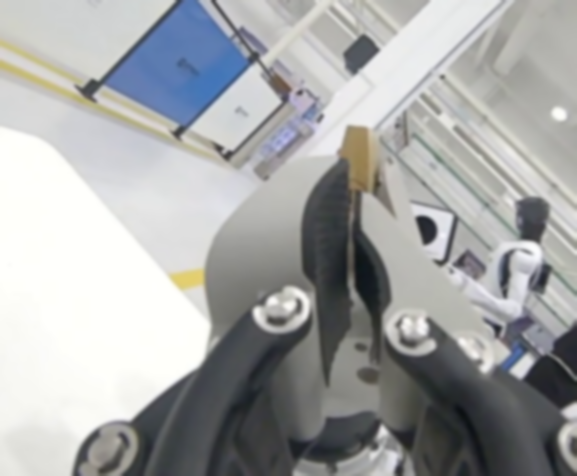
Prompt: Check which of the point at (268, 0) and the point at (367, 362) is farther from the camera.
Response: the point at (268, 0)

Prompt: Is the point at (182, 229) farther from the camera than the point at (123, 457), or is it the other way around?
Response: the point at (182, 229)

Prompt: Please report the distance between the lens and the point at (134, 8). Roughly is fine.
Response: 3.2 metres

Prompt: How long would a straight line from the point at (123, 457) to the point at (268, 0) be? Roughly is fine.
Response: 6.8 metres

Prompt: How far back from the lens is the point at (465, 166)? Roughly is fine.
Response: 6.0 metres

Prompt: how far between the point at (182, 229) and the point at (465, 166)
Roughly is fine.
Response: 4.2 metres

